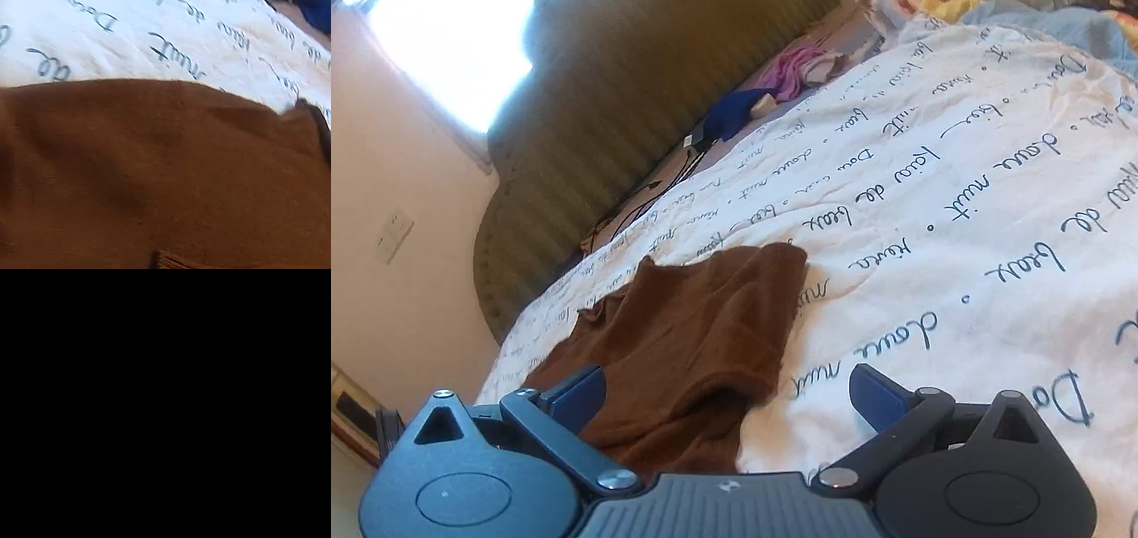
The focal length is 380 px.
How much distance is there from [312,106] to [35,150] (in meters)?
0.21

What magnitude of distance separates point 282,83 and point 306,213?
12.4 centimetres

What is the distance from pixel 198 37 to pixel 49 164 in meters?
0.16

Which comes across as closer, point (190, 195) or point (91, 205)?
point (91, 205)

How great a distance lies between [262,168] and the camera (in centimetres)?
21.2

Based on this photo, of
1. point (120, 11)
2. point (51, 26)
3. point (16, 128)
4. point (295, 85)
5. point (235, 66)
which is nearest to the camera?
point (16, 128)

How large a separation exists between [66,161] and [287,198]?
5.14 inches

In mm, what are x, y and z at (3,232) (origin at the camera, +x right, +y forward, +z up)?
(-50, 107, -29)

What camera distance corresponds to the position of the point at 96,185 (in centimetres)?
14.4

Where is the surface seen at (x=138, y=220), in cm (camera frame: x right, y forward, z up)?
(-1.0, 14.6, -3.3)

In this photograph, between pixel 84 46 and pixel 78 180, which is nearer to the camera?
pixel 78 180

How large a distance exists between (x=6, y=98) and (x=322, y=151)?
8.58 inches

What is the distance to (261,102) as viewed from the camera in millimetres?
262

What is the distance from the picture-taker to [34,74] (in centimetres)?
16.3

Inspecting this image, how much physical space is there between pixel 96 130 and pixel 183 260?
64 millimetres

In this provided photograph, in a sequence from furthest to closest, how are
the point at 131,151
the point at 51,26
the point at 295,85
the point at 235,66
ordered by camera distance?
1. the point at 295,85
2. the point at 235,66
3. the point at 51,26
4. the point at 131,151

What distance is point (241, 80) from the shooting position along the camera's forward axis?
0.862ft

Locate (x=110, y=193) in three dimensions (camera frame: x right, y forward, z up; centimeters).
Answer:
(-2.1, 14.6, -2.2)

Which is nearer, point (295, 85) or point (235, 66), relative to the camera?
point (235, 66)

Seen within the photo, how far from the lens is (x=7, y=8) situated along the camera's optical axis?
0.578 ft

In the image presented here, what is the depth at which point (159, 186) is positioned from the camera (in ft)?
0.52

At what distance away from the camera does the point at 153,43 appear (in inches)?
8.97

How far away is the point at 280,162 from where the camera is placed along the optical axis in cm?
22.7
